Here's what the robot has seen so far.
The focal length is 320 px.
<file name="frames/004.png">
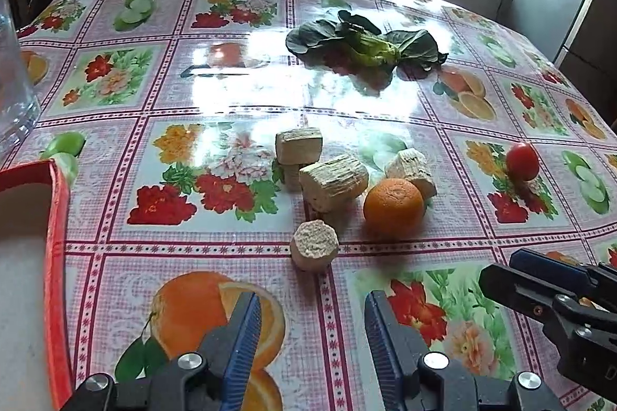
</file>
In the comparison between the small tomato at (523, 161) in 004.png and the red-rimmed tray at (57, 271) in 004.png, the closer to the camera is the red-rimmed tray.
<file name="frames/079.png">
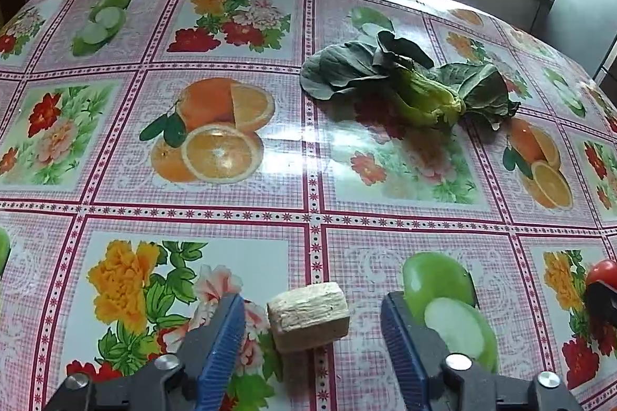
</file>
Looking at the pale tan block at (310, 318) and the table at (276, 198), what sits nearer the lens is the pale tan block.
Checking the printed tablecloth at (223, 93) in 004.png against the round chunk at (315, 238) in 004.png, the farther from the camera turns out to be the printed tablecloth.
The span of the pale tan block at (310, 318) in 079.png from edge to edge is 2.8 centimetres.
